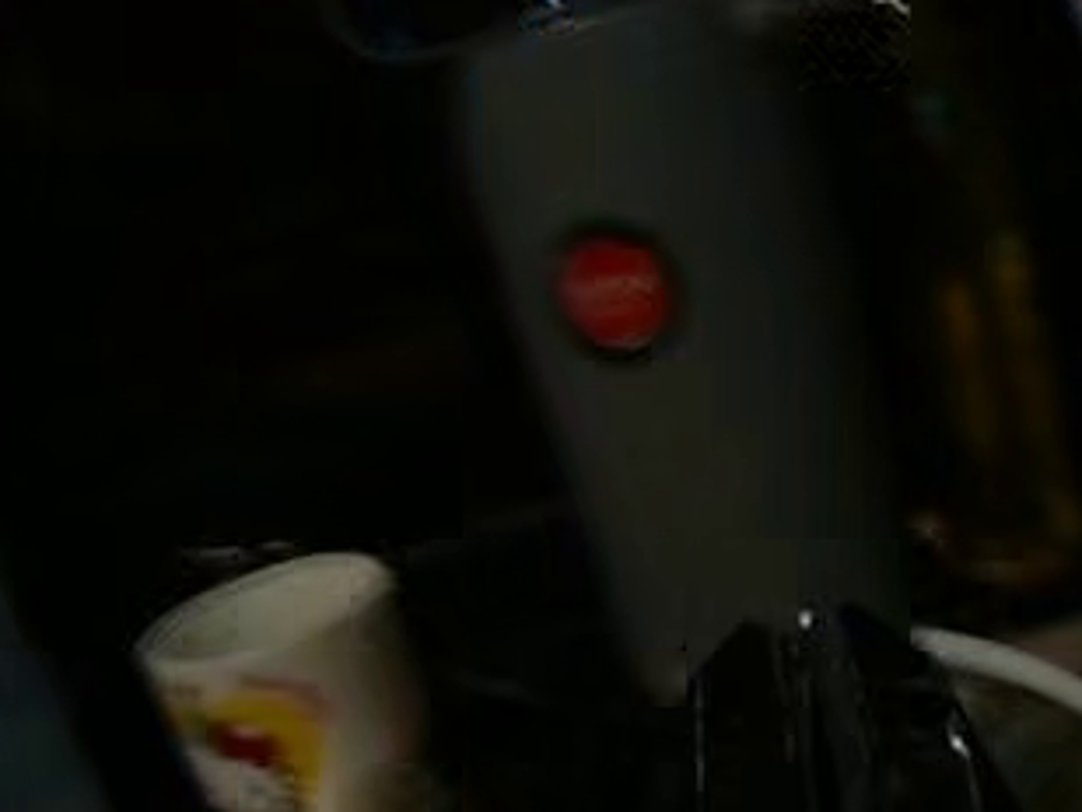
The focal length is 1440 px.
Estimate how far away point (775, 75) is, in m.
0.433
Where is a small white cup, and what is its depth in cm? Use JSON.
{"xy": [285, 677], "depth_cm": 46.3}
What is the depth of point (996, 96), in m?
0.493
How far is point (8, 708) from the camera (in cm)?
47.0
